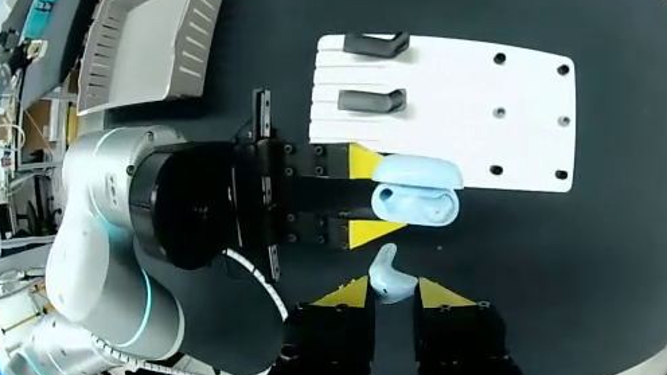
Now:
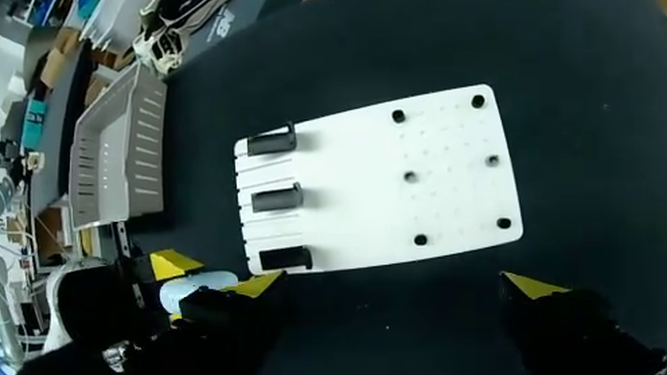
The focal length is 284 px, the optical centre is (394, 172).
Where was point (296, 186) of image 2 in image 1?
[400, 91]
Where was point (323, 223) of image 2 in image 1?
[408, 134]
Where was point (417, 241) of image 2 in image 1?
[493, 170]
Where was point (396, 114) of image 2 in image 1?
[498, 56]
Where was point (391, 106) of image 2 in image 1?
[495, 48]
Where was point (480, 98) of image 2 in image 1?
[566, 68]
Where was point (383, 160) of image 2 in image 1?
[479, 92]
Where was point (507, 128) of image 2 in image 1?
[578, 100]
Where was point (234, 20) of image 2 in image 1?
out of view
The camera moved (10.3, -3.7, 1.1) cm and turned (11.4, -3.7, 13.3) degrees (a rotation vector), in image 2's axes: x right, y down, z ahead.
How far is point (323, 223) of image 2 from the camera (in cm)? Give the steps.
Match in image 1: (408, 134)
Lens distortion: small
Corrected for the turn = (408, 134) rotated by (-11.4, 3.7, -13.3) degrees = (424, 186)
Disparity in x = 424 - 323 = 101 px
Pixels from centre = 424 - 394 = 30 px
Depth = (focal length * move right - pixels from centre * move ahead) / disparity = (284 * 10.3 - 30 * 1.1) / 101 = (2925.2 - 33) / 101 = 2892.2 / 101 = 28.6 cm
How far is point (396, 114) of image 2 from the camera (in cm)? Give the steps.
Match in image 1: (498, 56)
Lens distortion: too large to triangulate
Depth ≈ 27.3 cm
